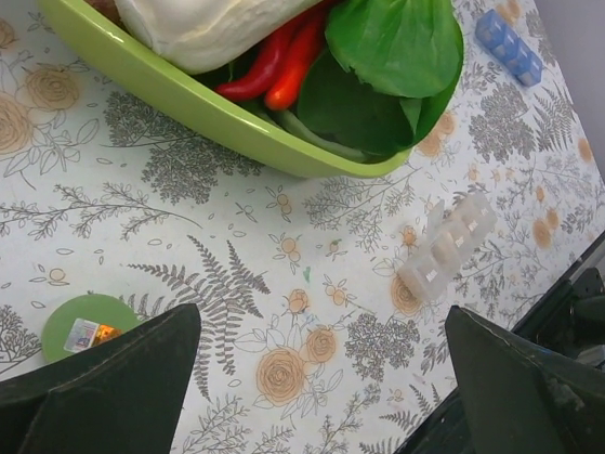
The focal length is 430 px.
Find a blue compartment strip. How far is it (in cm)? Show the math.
Position in the image: (510, 46)
Edges: (498, 60), (521, 39)
Size in pixels = sqrt((521 - 498)^2 + (60 - 39)^2) = 31 px
Real size ≈ 3.8 cm
Distance from the camera = focal length * real size / size in pixels = 430 * 3.8 / 31 = 52.7 cm
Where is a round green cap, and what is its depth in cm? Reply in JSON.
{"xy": [84, 328], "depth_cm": 23.1}
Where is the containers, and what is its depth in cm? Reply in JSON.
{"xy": [447, 245], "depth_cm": 39.9}
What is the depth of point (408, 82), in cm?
25.4
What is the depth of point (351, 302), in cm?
35.7
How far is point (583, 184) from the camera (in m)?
0.633
